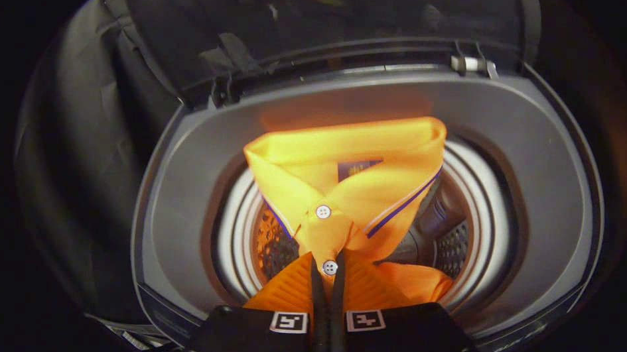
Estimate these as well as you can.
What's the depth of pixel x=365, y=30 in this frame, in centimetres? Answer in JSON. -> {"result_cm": 16.2}
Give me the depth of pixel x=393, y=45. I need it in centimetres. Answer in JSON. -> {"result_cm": 17.1}
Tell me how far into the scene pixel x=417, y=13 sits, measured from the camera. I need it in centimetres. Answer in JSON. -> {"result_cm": 13.0}
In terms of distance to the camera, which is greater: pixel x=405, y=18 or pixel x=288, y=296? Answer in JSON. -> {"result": "pixel x=405, y=18"}
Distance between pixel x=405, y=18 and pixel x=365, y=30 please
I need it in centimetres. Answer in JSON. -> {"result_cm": 4.6}
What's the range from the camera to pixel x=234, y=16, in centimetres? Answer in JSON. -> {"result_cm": 15.0}
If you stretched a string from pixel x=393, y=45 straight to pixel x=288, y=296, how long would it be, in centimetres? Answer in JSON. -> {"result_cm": 25.6}
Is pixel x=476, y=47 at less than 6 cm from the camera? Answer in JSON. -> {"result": false}
